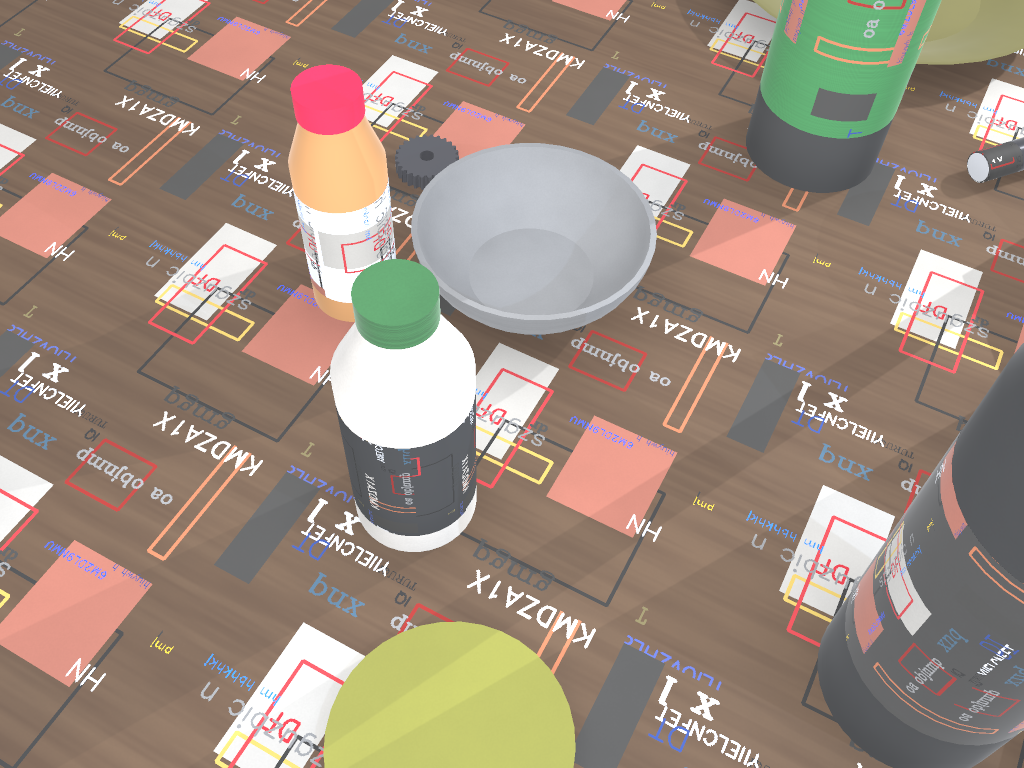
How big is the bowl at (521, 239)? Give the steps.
Physical size: about 12.0 cm
Endpoints: (412, 239), (655, 239)
Size in pixels = 655 - 412 = 243 px
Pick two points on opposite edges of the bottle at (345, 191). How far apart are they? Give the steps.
Physical size: about 4.3 cm
Endpoints: (295, 201), (388, 183)
Size in pixels = sqrt((388 - 295)^2 + (201 - 183)^2) = 95 px
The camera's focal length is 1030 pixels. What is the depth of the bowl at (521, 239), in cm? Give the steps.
Distance from the camera = focal length * physical size / size in pixels = 1030 * 12.0 / 243 = 50.9 cm
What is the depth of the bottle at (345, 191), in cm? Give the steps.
Distance from the camera = focal length * physical size / size in pixels = 1030 * 4.3 / 95 = 46.6 cm
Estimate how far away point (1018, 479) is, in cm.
26.8
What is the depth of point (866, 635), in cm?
37.0
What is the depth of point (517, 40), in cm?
66.5
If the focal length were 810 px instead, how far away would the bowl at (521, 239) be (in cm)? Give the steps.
Distance from the camera = focal length * physical size / size in pixels = 810 * 12.0 / 243 = 40.0 cm
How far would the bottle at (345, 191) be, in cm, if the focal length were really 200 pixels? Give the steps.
Distance from the camera = focal length * physical size / size in pixels = 200 * 4.3 / 95 = 9.1 cm
